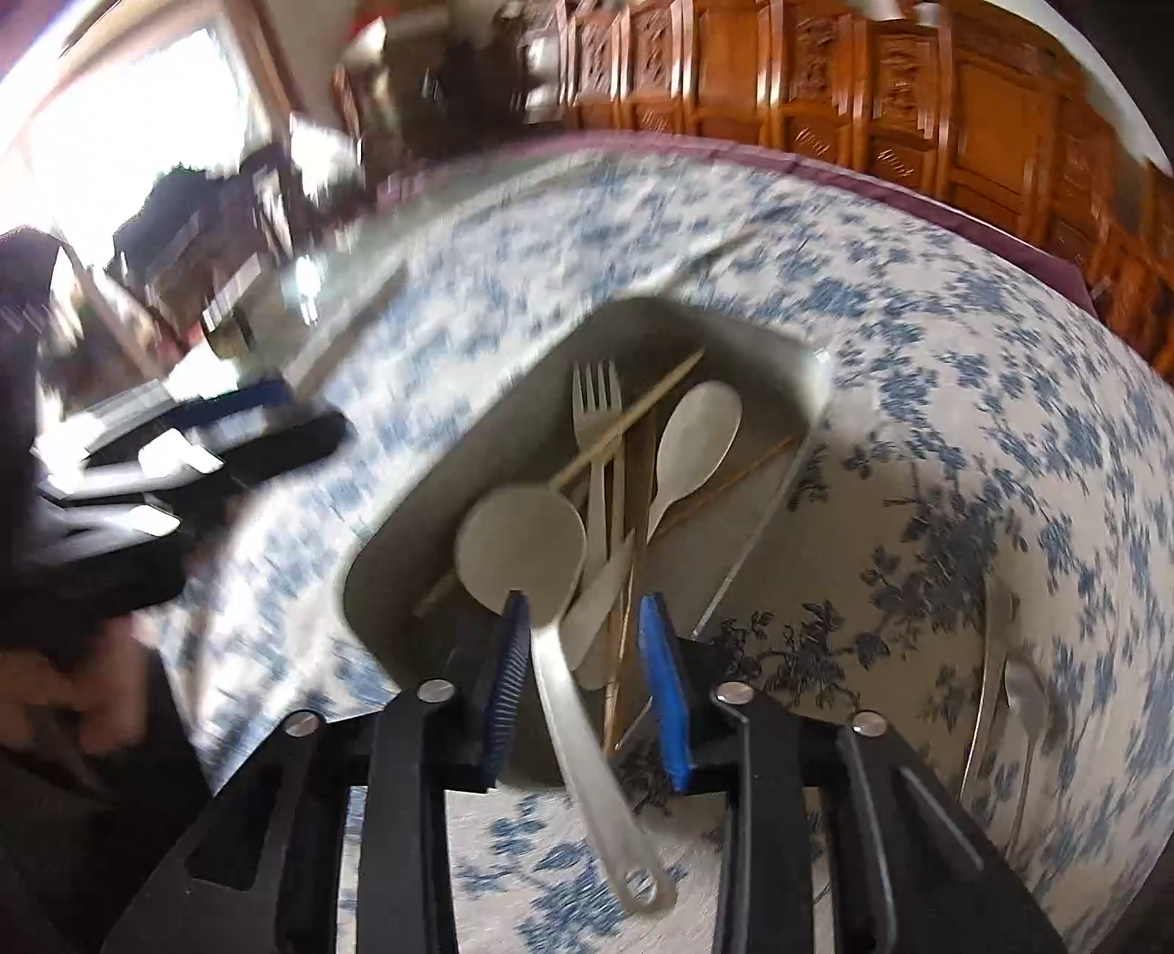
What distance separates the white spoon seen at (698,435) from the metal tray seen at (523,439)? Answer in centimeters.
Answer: About 8.3 cm.
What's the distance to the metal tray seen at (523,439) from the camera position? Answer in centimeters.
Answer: About 21.2 cm.
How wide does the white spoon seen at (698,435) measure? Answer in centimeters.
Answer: About 2.8 cm.
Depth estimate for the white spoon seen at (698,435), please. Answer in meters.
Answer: About 0.207 m.
